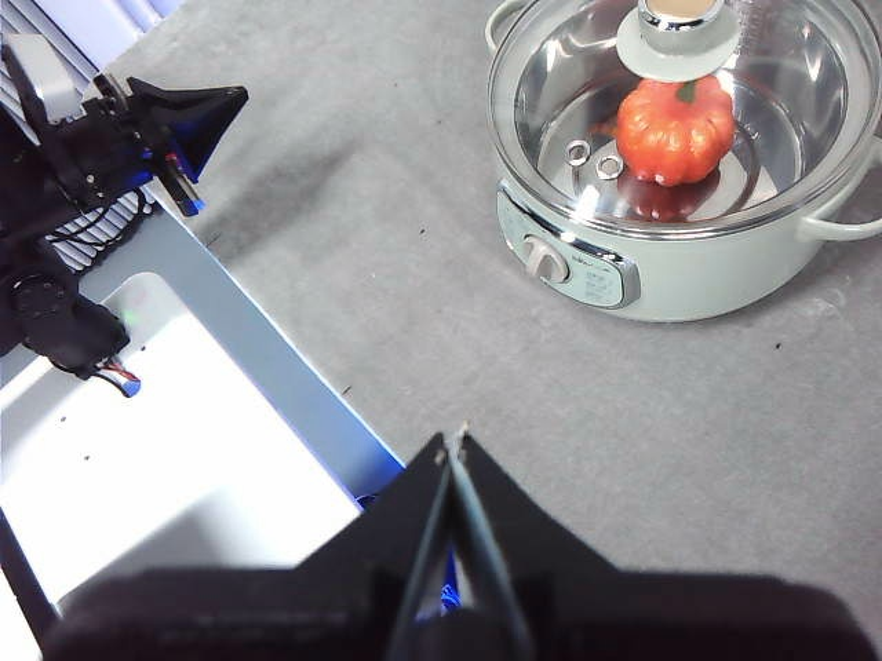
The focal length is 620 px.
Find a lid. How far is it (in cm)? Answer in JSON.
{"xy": [797, 72], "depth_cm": 43.0}
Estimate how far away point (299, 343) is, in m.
0.54
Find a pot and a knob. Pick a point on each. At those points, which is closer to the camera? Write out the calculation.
Pot: at (641, 251), depth ≈ 36.9 cm
Knob: at (546, 265), depth ≈ 41.7 cm
Depths: 36.9 < 41.7
Answer: pot
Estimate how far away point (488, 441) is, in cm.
46.9
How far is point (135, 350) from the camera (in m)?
0.56
